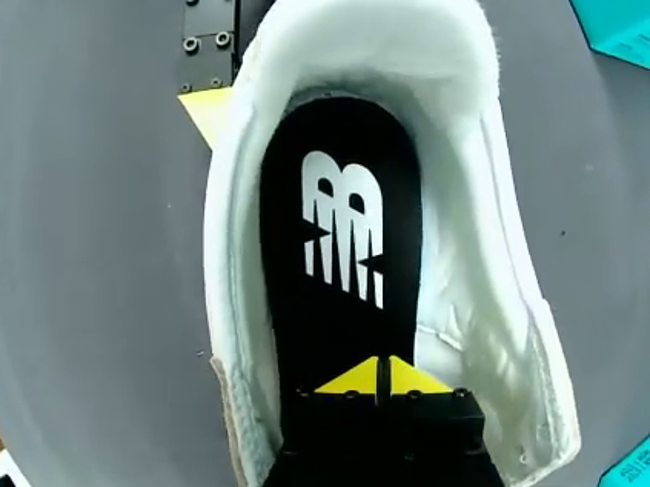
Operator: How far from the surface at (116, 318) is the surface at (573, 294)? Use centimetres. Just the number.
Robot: 28.8
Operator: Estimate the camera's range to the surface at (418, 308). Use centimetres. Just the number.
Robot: 12.3
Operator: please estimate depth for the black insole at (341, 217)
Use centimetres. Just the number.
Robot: 11.6
